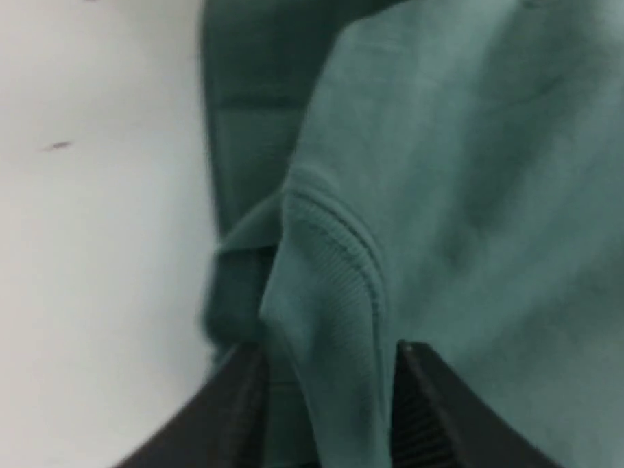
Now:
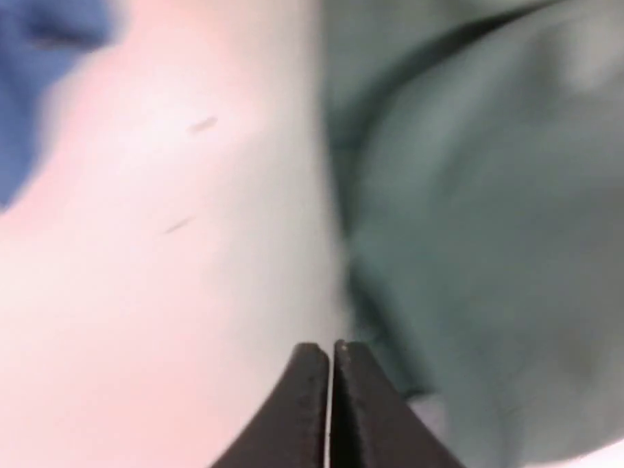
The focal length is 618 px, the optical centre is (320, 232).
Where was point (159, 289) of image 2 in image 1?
[31, 252]
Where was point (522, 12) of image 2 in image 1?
out of view
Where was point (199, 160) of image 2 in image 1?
[77, 73]
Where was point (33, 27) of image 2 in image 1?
out of view
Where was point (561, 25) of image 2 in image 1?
out of view
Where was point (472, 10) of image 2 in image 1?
out of view
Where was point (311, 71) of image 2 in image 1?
out of view
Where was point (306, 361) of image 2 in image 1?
on the gripper
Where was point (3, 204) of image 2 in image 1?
out of view
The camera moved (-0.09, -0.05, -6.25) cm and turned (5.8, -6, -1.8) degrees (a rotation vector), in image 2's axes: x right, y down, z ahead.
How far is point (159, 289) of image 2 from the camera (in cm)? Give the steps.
Same point in image 1: (31, 252)
Lens distortion: small
Corrected for the turn = (31, 252) rotated by (-5.8, 6, 1.8) degrees = (103, 305)
Shift in x = 103 − 159 = -56 px
Pixels from centre = 103 − 320 = -217 px
Depth = (focal length × move right − pixels from centre × move ahead) ÷ shift = (618 × (-0.09) − (-217) × (-6.25)) ÷ (-56) = (-55.62 − 1356.25) ÷ (-56) = -1411.87 ÷ (-56) = 25.2 cm
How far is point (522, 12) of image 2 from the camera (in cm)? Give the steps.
Same point in image 1: out of view, so can't triangulate
Depth ≈ 27.6 cm
